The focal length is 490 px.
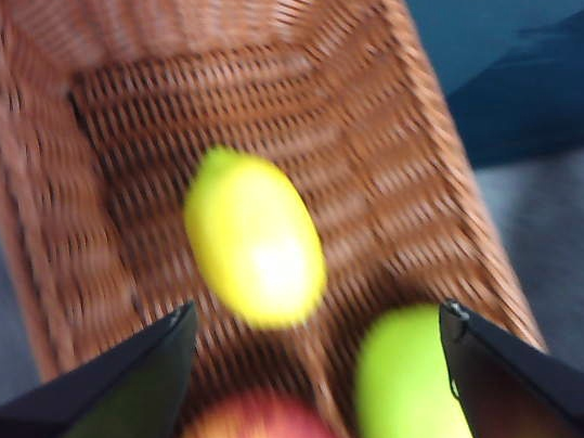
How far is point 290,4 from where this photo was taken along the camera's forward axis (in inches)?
10.52

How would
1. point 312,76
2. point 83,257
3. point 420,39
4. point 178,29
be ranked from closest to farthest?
point 83,257 < point 178,29 < point 312,76 < point 420,39

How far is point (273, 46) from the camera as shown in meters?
0.280

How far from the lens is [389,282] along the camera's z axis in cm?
26.5

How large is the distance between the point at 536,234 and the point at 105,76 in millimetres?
267

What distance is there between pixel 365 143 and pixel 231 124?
7.3 cm

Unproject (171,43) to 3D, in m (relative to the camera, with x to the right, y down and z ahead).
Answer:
(-0.062, -0.090, 0.259)

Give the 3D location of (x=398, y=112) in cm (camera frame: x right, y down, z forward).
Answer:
(5.4, -5.4, 24.8)

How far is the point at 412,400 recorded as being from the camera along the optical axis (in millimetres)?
189

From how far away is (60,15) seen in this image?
223mm

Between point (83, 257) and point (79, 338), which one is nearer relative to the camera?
point (79, 338)

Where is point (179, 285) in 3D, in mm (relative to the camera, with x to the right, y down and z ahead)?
(-53, 32, 238)

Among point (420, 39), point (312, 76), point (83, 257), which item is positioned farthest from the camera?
point (420, 39)

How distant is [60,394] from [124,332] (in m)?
0.128

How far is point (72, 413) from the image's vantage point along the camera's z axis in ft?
0.259

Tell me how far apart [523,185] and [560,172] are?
0.032 meters

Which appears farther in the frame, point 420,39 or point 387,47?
point 420,39

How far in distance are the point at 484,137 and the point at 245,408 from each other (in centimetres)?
22.3

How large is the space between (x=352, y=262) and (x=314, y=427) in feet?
0.328

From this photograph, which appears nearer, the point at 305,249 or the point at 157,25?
the point at 305,249

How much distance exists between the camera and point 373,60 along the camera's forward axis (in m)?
0.253

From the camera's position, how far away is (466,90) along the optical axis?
312 millimetres

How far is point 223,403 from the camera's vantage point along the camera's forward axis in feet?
0.649
